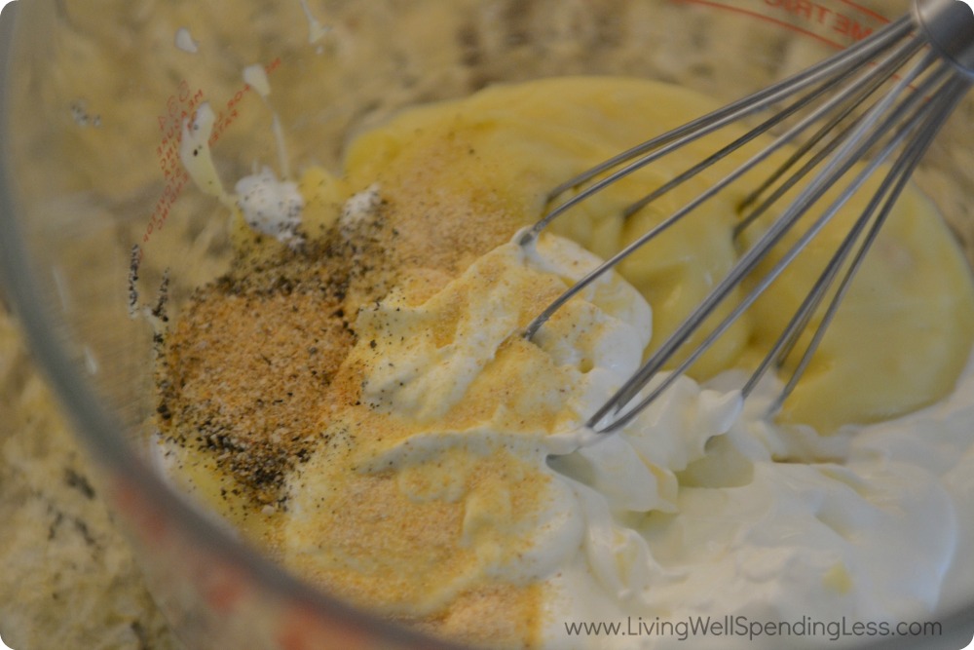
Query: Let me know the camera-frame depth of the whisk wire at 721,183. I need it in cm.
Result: 28.0 centimetres
